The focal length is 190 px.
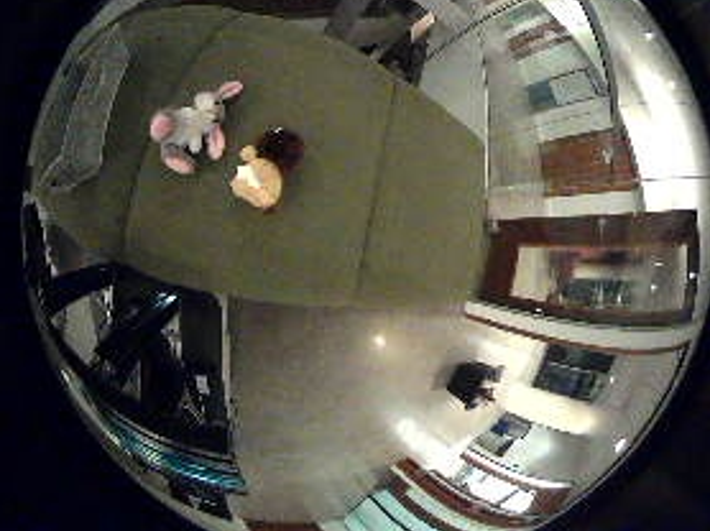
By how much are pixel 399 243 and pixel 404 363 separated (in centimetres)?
106.8

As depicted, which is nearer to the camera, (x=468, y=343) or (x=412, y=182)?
(x=412, y=182)

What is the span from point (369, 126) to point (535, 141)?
232.3 centimetres

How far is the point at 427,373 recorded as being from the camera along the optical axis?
1381 mm

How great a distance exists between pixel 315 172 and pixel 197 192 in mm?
254

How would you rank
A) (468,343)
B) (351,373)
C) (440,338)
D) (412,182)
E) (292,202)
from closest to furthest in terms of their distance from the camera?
(292,202), (412,182), (351,373), (440,338), (468,343)

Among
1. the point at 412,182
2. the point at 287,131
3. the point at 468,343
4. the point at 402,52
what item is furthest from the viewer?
the point at 402,52

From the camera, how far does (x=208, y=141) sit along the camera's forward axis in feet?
0.837

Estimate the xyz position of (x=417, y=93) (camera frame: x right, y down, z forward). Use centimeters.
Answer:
(21.5, -58.4, 46.2)

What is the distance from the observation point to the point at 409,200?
0.509 m

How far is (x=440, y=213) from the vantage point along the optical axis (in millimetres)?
571

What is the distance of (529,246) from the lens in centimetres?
120.1

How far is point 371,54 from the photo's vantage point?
78.40 inches

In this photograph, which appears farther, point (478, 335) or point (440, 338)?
point (478, 335)

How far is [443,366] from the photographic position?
145.3cm

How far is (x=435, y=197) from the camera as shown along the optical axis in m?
0.552

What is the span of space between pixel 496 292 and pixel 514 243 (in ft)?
1.466

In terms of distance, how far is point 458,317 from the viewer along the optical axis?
146.0 centimetres

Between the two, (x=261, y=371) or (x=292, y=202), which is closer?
(x=292, y=202)

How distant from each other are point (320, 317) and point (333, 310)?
7.4 cm

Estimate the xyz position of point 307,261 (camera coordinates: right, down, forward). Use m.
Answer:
(-0.104, -0.006, 0.418)

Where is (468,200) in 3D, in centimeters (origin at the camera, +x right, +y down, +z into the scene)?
(44.4, -23.7, 63.6)

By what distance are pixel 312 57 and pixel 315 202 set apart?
415 millimetres
